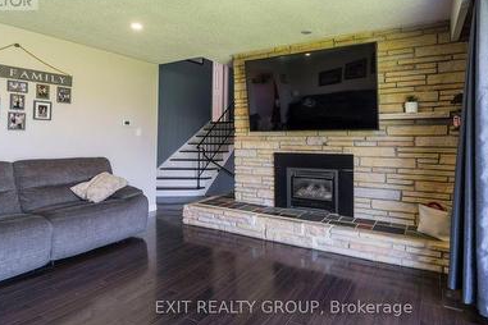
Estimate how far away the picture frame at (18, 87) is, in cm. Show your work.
Endpoints: (6, 85), (28, 87)
Actual size ≈ 23.5 cm
Size in the image = √((28 - 6)² + (87 - 85)²) = 22 px
Focal length ≈ 290 px
Depth = focal length · actual size / size in the image = 290 · 23.5 / 22 = 309.8 cm
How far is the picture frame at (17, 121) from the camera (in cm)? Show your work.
Endpoints: (16, 111), (16, 130)
Actual size ≈ 21.0 cm
Size in the image = 130 - 111 = 19 px
Depth = focal length · actual size / size in the image = 290 · 21.0 / 19 = 320.5 cm
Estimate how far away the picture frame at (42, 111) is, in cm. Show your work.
Endpoints: (42, 100), (42, 120)
Actual size ≈ 23.7 cm
Size in the image = 120 - 100 = 20 px
Depth = focal length · actual size / size in the image = 290 · 23.7 / 20 = 343.6 cm
